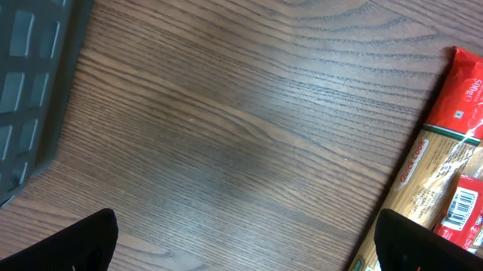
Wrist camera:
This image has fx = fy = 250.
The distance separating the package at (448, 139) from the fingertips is 7.8 in.
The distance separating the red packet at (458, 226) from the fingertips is 7.7 in.
